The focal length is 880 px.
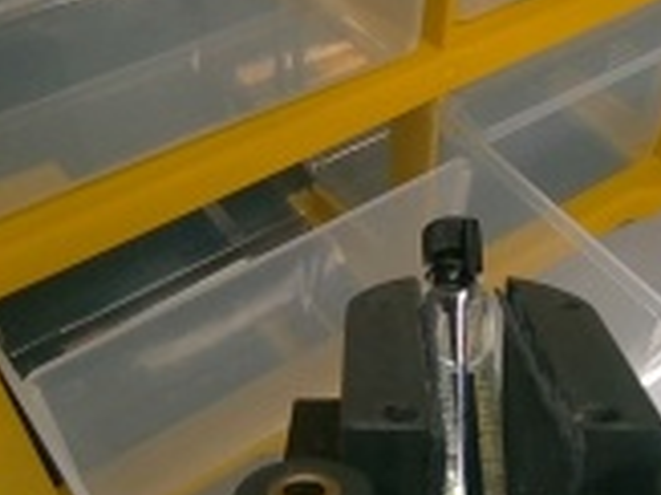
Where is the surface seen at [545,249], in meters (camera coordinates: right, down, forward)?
(0.050, 0.001, 0.202)

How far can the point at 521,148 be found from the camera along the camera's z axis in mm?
270

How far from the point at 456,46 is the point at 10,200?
0.355 ft

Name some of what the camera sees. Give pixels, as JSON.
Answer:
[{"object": "open drawer", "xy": [322, 346]}, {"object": "small clear glass vial", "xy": [456, 407]}]

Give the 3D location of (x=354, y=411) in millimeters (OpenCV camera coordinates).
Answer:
(2, 15, 78)

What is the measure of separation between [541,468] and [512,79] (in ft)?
0.54

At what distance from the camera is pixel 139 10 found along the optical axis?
6.28 inches

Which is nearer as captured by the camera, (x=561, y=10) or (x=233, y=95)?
(x=233, y=95)

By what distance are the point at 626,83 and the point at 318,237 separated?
142mm

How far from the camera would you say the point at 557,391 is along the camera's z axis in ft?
0.26

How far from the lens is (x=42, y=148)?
16.4 cm

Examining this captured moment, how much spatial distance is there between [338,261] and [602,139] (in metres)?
0.13

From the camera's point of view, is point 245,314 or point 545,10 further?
point 545,10

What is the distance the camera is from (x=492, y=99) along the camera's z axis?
0.23 meters

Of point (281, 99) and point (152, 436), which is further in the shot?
point (152, 436)

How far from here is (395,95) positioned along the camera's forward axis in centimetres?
20.8

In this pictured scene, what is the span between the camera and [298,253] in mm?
197

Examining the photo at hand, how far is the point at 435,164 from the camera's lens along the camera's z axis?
9.04 inches
